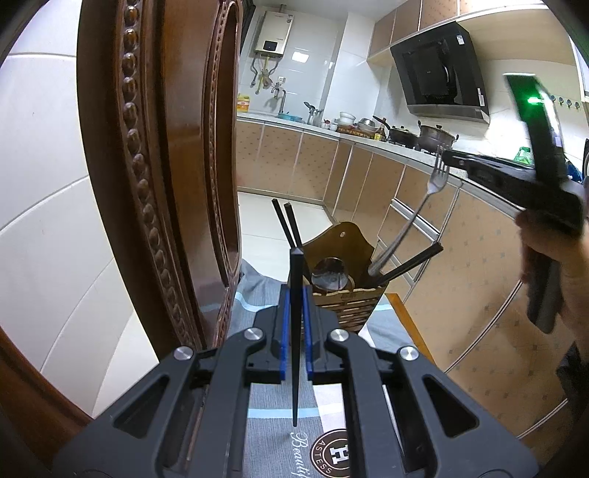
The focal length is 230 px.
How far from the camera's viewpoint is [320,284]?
0.263 metres

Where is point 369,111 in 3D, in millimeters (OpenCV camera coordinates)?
(805, -1328, 2112)

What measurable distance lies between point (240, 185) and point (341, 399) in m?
2.189

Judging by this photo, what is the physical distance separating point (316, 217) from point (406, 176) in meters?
1.129

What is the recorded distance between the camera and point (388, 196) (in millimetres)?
1168

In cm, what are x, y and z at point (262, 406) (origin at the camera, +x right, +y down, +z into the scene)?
(-4.4, 23.2, 23.7)

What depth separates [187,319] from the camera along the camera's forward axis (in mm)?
150

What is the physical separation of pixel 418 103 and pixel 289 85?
144.6cm

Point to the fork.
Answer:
[437,181]

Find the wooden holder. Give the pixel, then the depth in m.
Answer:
(351,295), 0.310 m

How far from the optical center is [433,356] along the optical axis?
647 millimetres

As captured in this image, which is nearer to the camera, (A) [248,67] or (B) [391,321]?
(B) [391,321]

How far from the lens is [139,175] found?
0.303ft

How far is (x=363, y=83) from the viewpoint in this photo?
196.0cm

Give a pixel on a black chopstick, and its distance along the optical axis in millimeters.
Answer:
(296, 331), 119 millimeters

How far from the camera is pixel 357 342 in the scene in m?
0.077

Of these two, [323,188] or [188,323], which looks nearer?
[188,323]

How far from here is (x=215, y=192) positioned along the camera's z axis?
0.245m

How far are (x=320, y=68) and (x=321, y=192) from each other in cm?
150.1

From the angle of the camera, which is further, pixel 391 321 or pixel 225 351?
pixel 391 321
